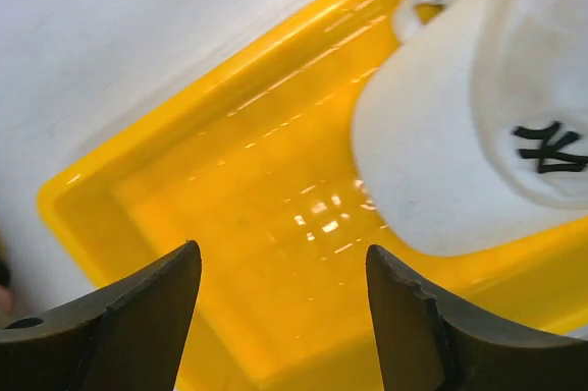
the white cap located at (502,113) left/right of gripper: right
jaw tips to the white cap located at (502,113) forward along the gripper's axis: 8.9 centimetres
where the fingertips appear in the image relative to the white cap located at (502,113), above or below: below
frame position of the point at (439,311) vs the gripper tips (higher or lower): lower
